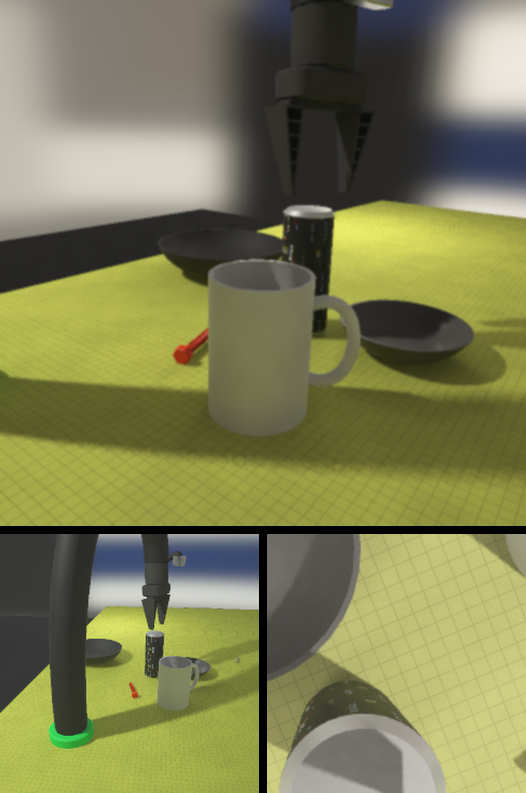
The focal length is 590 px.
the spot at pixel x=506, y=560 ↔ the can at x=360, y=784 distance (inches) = 7.0
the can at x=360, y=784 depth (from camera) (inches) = 7.1
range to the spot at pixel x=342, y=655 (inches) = 12.3
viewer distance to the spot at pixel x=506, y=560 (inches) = 12.5
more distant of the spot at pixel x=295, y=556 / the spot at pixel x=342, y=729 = spot at pixel x=295, y=556
